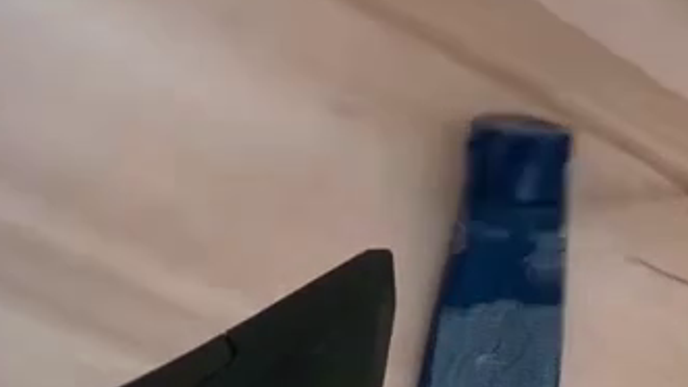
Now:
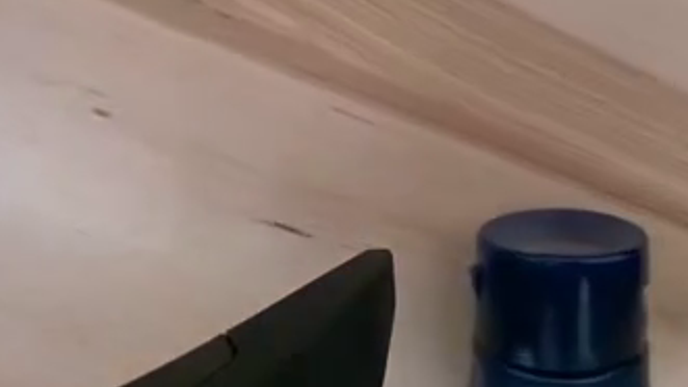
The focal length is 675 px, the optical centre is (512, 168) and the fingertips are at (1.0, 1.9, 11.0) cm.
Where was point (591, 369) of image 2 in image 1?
[533, 204]
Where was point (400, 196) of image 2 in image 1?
[421, 94]
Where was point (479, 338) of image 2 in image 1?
[466, 182]
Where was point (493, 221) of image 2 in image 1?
[477, 117]
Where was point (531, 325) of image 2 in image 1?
[500, 174]
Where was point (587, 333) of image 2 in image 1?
[533, 182]
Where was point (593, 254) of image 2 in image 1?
[539, 135]
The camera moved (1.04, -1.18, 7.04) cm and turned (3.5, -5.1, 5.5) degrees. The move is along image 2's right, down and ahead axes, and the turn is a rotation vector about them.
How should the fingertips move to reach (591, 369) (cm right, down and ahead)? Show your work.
Same point in image 1: (533, 204)
Lens distortion: small
Without the rotation = (533, 204) rotated by (-3.5, 5.1, -5.5) degrees = (599, 241)
Parallax in y = 241 - 369 = -128 px
Pixels from centre = 241 - 168 = 73 px
Depth = (focal length · move down - pixels from centre · move ahead) / parallax = (675 · (-1.18) - 73 · 7.04) / (-128) = (-796.5 - 513.92) / (-128) = -1310.42 / (-128) = 10.2 cm
Right of the camera = (x - centre x) · depth / focal length = (591 - 512) · 10.2 / 675 = 1.2 cm
Down from the camera = (y - centre y) · depth / focal length = (369 - 168) · 10.2 / 675 = 3.0 cm
Offset = (right, down, depth) - fingertips = (1.2, 3.0, 10.2) - (1.0, 1.9, 11.0) = (0.2, 1.1, -0.8) cm
Between the fingers? yes
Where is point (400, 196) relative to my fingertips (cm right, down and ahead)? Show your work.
Same point in image 1: (421, 94)
Lens distortion: small
Without the rotation = (421, 94) rotated by (-3.5, 5.1, -5.5) degrees = (477, 142)
Parallax in x = 477 - 400 = 77 px
Pixels from centre = 477 - 512 = -35 px
Depth = (focal length · move right - pixels from centre · move ahead) / parallax = (675 · 1.04 - (-35) · 7.04) / 77 = (702 - (-246.4)) / 77 = 948.4 / 77 = 12.3 cm
Right of the camera = (x - centre x) · depth / focal length = (400 - 512) · 12.3 / 675 = -2.0 cm
Down from the camera = (y - centre y) · depth / focal length = (196 - 168) · 12.3 / 675 = 0.5 cm
Offset = (right, down, depth) - fingertips = (-2.0, 0.5, 12.3) - (1.0, 1.9, 11.0) = (-3.0, -1.4, 1.3) cm
Between the fingers? no
